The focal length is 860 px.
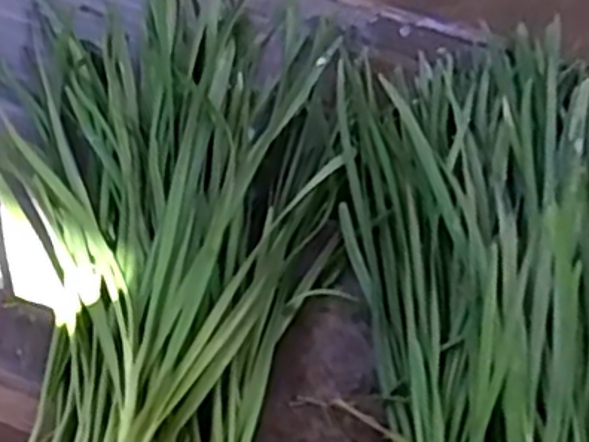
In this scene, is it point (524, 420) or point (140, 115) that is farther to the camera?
point (140, 115)

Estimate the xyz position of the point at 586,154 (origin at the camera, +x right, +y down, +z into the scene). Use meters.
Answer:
(0.192, -0.044, 0.625)

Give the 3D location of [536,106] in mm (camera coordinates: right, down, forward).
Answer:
(158, -76, 621)

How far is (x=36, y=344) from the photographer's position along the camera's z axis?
481 millimetres

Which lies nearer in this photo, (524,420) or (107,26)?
(524,420)

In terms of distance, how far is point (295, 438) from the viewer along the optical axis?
49.5 centimetres

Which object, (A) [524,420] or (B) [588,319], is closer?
(A) [524,420]

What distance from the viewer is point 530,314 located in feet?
1.679

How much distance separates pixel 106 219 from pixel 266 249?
0.333 ft

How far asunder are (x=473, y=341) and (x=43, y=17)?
1.229ft

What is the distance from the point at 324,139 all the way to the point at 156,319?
193 mm

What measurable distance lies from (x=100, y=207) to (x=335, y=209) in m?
0.152

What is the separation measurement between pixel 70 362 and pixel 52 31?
26.5 cm

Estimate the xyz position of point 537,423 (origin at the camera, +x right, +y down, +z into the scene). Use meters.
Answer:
(0.123, 0.105, 0.471)

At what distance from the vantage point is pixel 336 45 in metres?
0.646

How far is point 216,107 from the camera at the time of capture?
21.69 inches

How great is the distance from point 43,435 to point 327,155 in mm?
257

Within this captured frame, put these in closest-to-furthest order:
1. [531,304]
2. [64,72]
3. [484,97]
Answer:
[531,304]
[64,72]
[484,97]

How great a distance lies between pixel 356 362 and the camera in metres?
0.525

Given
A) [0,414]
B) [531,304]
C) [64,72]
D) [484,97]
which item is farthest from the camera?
[484,97]

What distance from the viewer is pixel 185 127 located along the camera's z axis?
0.536m

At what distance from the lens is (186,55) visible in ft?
1.937

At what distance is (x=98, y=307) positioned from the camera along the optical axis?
18.01 inches
